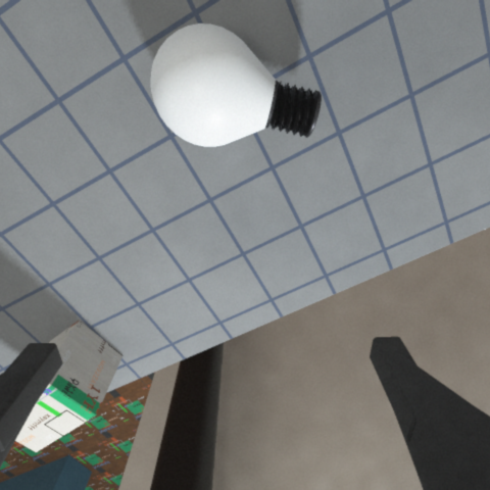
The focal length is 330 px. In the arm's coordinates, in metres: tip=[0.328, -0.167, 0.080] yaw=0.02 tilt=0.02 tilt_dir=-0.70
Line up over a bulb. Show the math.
Bulb: pixel (224, 90)
Spot straight below the gripper: (233, 192)
Error right in the image ~ 0.000 m
Error up in the image ~ 0.066 m
Image right, in the arm's axes = (cos(yaw), sin(yaw)) = (cos(0.02), sin(0.02)) = (1.000, 0.020)
Image up, in the arm's axes = (-sin(yaw), cos(yaw)) = (-0.020, 1.000)
Move = error right * image right + error up * image up = 0.000 * (1.000, 0.020) + 0.066 * (-0.020, 1.000) = (-0.001, 0.066) m
New position = tip + move = (0.328, -0.167) + (-0.001, 0.066) = (0.327, -0.101) m
Length of the move = sqrt((-0.001)**2 + 0.066**2) = 0.066 m
Lined up to begin with (within 0.02 m)? 0.066 >= 0.02, so no
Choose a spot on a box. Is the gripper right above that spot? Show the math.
Box: pixel (71, 387)
Spot straight below the gripper: (233, 192)
Error right in the image ~ -0.120 m
Error up in the image ~ -0.129 m
Image right, in the arm's axes = (cos(yaw), sin(yaw)) = (cos(0.02), sin(0.02)) = (1.000, 0.020)
Image up, in the arm's axes = (-sin(yaw), cos(yaw)) = (-0.020, 1.000)
Move = error right * image right + error up * image up = -0.120 * (1.000, 0.020) + (-0.129) * (-0.020, 1.000) = (-0.117, -0.131) m
New position = tip + move = (0.328, -0.167) + (-0.117, -0.131) = (0.211, -0.298) m
Length of the move = sqrt((-0.117)**2 + (-0.131)**2) = 0.176 m
Lined up (within 0.02 m)? 0.176 >= 0.02, so no
